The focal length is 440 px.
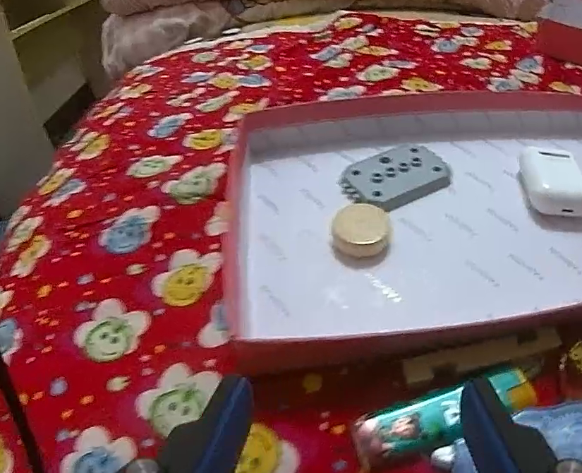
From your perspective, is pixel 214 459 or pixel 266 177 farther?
pixel 266 177

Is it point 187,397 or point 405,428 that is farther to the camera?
point 187,397

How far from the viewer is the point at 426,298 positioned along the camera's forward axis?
20.2 cm

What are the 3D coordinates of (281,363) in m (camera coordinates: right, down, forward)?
(-0.005, 0.054, 0.179)

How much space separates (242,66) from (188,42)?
1.103 feet

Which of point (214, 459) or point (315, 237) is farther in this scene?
point (315, 237)

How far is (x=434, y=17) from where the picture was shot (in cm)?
65.1

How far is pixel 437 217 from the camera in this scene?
23.7 cm

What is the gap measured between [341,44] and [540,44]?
0.821 feet

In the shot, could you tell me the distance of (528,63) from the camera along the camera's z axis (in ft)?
1.38

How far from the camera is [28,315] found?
0.23 metres

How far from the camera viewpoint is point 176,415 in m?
0.18

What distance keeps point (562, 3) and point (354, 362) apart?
2.103 ft

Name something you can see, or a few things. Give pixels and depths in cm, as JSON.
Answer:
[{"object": "white earbud case", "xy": [554, 181], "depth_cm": 21.9}, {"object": "gold round tin", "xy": [361, 231], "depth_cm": 22.1}, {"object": "grey holed plate", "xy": [391, 176], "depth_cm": 25.5}, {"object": "green lighter", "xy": [420, 423], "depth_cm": 15.4}, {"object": "red tray", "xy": [371, 346], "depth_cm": 16.7}]

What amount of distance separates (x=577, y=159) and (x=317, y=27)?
1.394 feet

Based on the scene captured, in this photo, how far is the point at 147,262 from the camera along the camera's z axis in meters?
0.24

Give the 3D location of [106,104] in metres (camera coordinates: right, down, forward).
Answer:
(-0.238, -0.169, 0.499)

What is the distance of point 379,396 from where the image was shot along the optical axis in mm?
175
